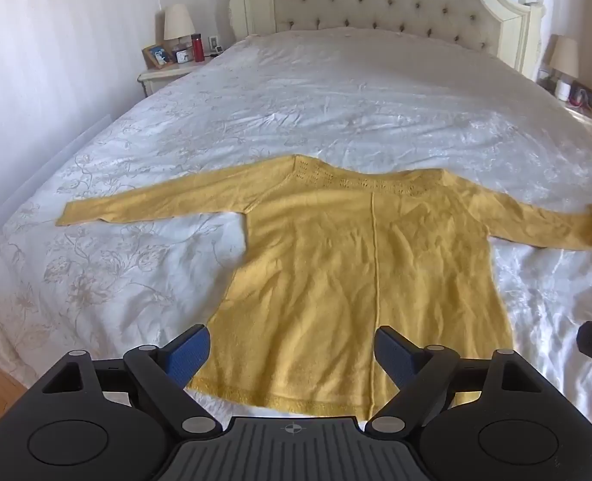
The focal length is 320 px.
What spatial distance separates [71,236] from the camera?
1.476ft

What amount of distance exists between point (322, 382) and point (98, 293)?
1.041 feet

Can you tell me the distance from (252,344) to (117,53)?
1806 millimetres

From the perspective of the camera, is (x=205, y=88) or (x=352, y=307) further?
(x=205, y=88)

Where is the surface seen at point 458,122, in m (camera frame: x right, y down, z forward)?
(0.448, -0.333, 0.756)

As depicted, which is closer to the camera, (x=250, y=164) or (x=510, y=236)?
(x=510, y=236)

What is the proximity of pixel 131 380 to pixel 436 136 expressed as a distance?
0.781m

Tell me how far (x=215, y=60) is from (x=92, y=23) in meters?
0.774

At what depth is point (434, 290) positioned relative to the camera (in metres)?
0.388

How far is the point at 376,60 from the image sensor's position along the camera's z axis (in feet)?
3.808

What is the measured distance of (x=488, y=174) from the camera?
22.66 inches

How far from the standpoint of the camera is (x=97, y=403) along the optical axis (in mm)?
58

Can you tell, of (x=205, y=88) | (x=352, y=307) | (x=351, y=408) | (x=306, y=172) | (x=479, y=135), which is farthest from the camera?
(x=205, y=88)

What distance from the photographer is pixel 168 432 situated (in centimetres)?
5.9

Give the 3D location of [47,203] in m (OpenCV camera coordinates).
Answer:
(-0.514, -0.084, 0.507)

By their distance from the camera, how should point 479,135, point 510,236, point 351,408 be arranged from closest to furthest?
point 351,408, point 510,236, point 479,135

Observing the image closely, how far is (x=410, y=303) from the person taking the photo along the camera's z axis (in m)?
0.374

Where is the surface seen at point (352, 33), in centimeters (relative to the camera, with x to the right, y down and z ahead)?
(27.9, -103.2, 132.0)

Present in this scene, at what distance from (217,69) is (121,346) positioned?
1095 millimetres

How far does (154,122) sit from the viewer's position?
785mm

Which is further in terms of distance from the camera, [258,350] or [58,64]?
[58,64]

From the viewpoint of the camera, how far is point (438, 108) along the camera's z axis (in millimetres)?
825

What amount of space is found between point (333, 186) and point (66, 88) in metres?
1.423
